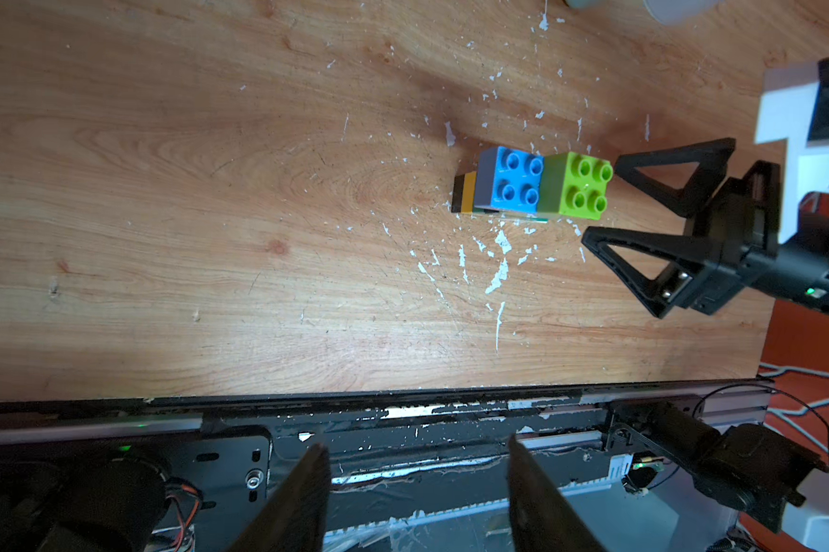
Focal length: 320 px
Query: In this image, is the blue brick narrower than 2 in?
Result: Yes.
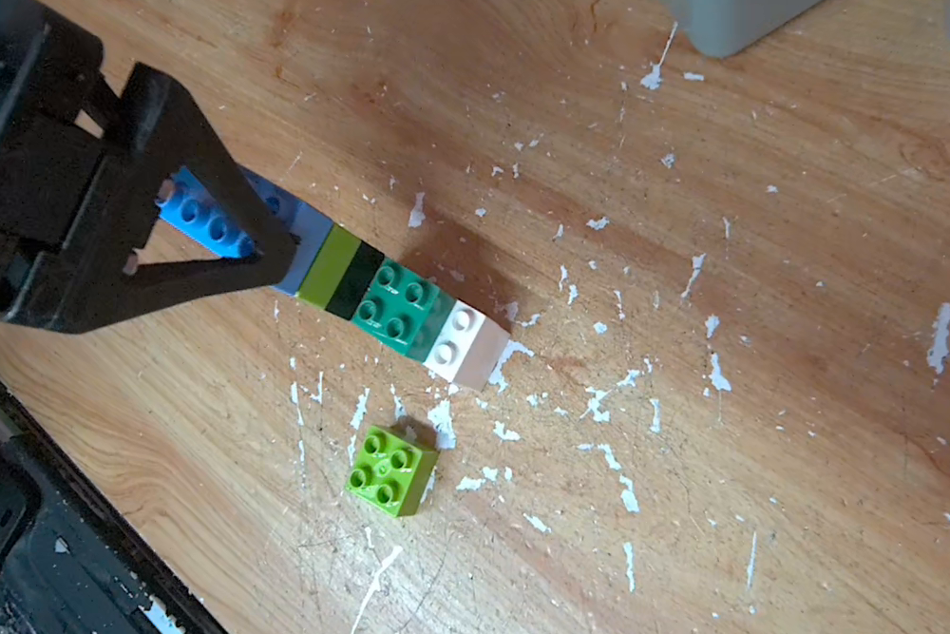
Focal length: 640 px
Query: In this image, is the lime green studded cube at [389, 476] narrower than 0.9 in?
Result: No.
